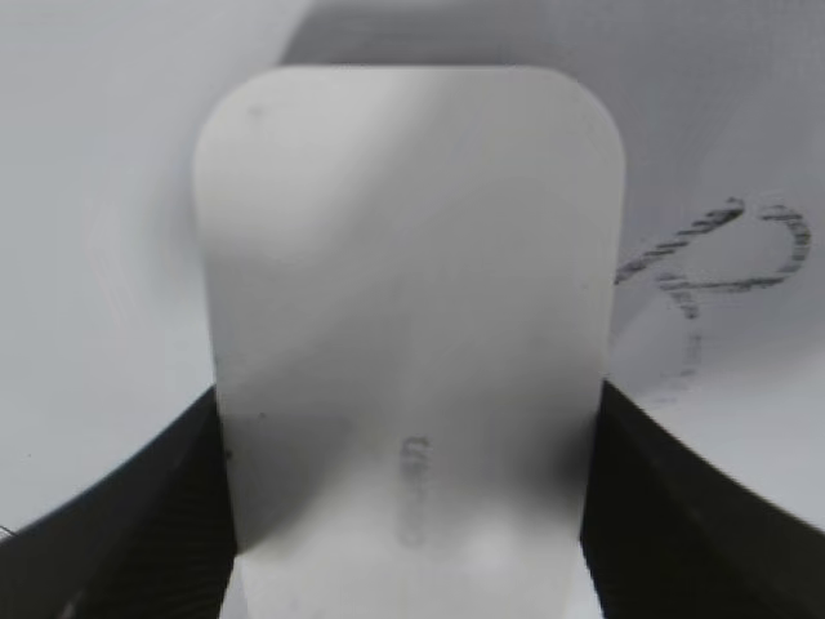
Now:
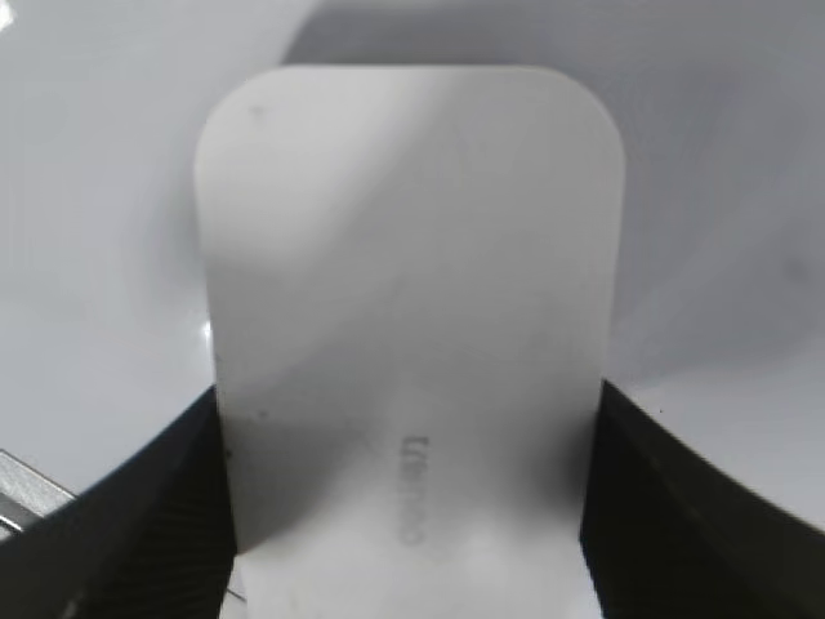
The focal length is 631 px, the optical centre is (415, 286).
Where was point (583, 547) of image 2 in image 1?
on the gripper
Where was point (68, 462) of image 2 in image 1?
[4, 502]
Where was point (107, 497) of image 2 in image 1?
on the gripper
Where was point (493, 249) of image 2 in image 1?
[289, 304]
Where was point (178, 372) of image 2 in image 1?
[86, 415]
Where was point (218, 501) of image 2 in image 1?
on the gripper
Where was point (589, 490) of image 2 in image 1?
on the gripper
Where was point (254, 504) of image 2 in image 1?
moved
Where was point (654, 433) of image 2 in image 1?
on the gripper
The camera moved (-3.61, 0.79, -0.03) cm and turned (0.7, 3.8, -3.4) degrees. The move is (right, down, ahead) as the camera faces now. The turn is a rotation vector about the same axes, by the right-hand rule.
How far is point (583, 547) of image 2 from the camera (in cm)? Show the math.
In image 1: it moves with the camera, so can't triangulate
Estimated depth ≈ 11.0 cm
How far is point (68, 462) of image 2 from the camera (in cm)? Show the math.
In image 1: (4, 502)
Lens distortion: small
Corrected for the turn = (4, 502) rotated by (-0.7, -3.8, 3.4) degrees = (-74, 494)
Disparity in x = -74 - 68 = -142 px
Pixels from centre = -74 - 415 = -489 px
Depth = (focal length · move right - pixels from centre · move ahead) / disparity = (631 · (-3.61) - (-489) · (-0.03)) / (-142) = (-2277.91 - 14.67) / (-142) = -2292.58 / (-142) = 16.1 cm
